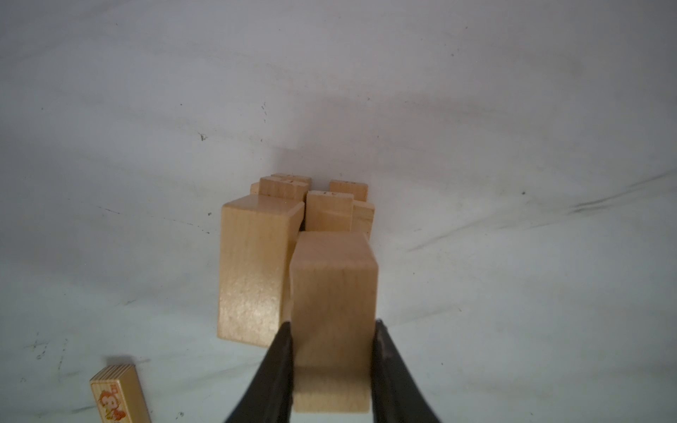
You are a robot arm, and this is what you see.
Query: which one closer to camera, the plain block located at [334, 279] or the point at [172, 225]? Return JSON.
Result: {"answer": "plain block located at [334, 279]"}
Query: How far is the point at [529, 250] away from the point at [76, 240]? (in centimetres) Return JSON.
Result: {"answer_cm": 34.3}
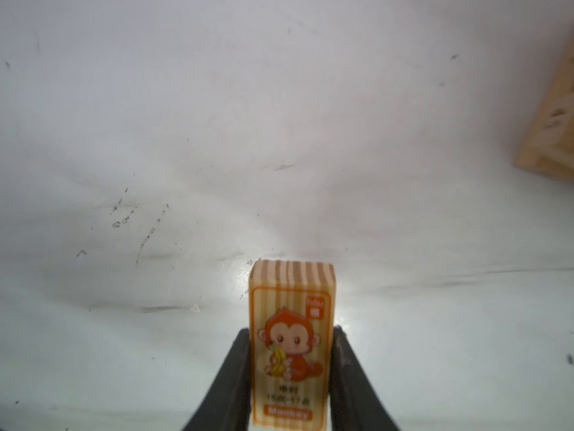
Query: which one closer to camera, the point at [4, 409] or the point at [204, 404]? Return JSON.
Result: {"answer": "point at [204, 404]"}
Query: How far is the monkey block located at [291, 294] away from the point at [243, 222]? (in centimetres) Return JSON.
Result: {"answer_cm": 8.1}
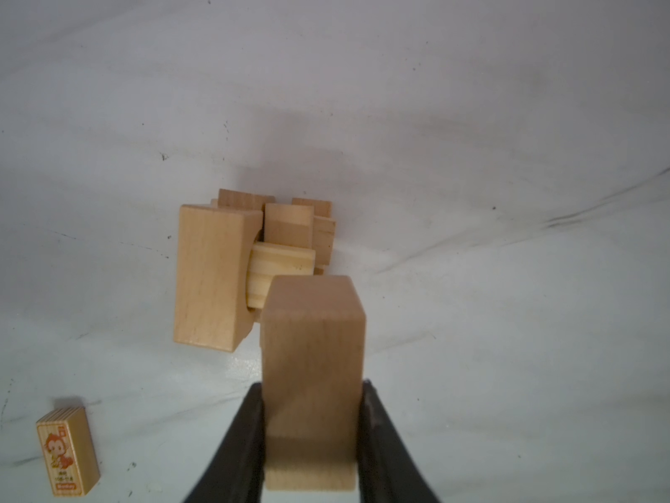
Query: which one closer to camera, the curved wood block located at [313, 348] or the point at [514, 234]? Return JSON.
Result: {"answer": "curved wood block located at [313, 348]"}
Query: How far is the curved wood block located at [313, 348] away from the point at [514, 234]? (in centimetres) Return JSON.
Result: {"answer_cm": 16.0}
